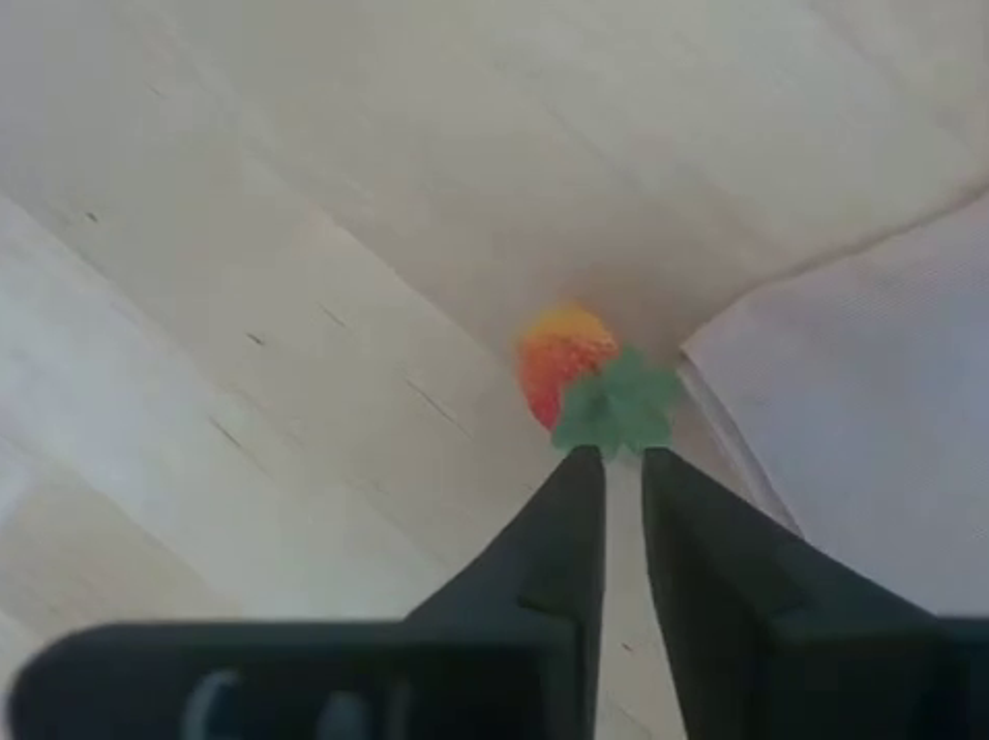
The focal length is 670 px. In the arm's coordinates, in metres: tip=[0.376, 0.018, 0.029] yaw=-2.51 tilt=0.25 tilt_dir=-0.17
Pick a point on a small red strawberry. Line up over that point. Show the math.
Small red strawberry: at (563, 362)
Where the gripper would land: (652, 426)
Gap right in the image ≈ -0.017 m
Gap up in the image ≈ 0.016 m
Image right, in the arm's axes = (cos(yaw), sin(yaw)) = (cos(-2.51), sin(-2.51)) = (-0.807, -0.590)
Image up, in the arm's axes = (-sin(yaw), cos(yaw)) = (0.590, -0.807)
Move = gap right * image right + gap up * image up = -0.017 * (-0.807, -0.590) + 0.016 * (0.590, -0.807) = (0.023, -0.003) m
Goal = tip + move = (0.376, 0.018) + (0.023, -0.003) = (0.399, 0.015) m
Distance to move = sqrt(0.023^2 + (-0.003)^2) = 0.023 m
Lined up before moving (within 0.02 m)? 0.023 >= 0.02, so no
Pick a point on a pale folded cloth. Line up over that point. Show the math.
Pale folded cloth: at (987, 368)
Where the gripper would land: (652, 426)
Gap right in the image ≈ 0.062 m
Gap up in the image ≈ 0.017 m
Image right, in the arm's axes = (cos(yaw), sin(yaw)) = (cos(-2.51), sin(-2.51)) = (-0.807, -0.590)
Image up, in the arm's axes = (-sin(yaw), cos(yaw)) = (0.590, -0.807)
Move = gap right * image right + gap up * image up = 0.062 * (-0.807, -0.590) + 0.017 * (0.590, -0.807) = (-0.040, -0.050) m
Goal = tip + move = (0.376, 0.018) + (-0.040, -0.050) = (0.336, -0.032) m
Distance to move = sqrt((-0.040)^2 + (-0.050)^2) = 0.064 m
Lined up before moving (within 0.02 m)? 0.064 >= 0.02, so no
